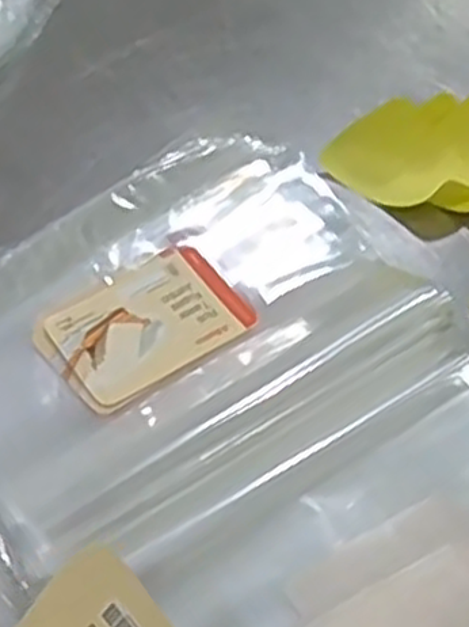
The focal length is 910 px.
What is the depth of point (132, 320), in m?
0.63
